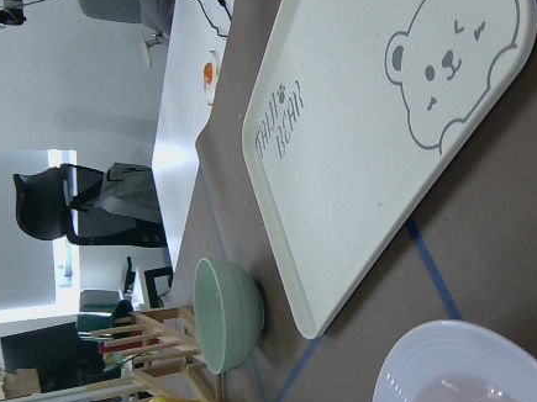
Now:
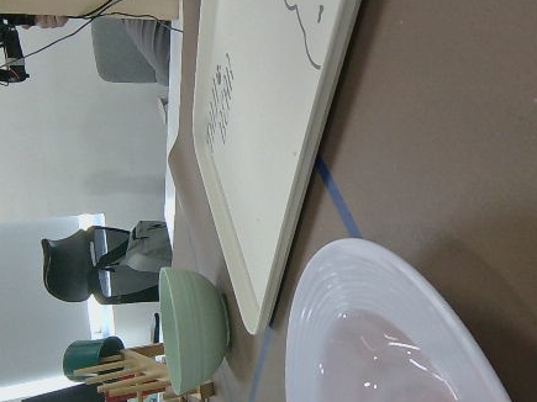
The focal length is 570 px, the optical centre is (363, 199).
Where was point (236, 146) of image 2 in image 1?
[298, 165]
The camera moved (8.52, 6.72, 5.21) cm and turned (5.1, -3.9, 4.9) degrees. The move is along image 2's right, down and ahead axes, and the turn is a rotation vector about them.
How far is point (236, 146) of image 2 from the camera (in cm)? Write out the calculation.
In image 1: (298, 165)
Lens distortion: small
With the camera's turn undone = (298, 165) rotated by (-5.1, 3.9, -4.9) degrees = (337, 220)
Parallax in x = 337 - 236 = 101 px
Pixels from centre = 337 - 363 = -26 px
Depth = (focal length × move right - pixels from centre × move ahead) / parallax = (570 × 8.52 - (-26) × 5.21) / 101 = (4856.4 - (-135.46)) / 101 = 4991.86 / 101 = 49.4 cm
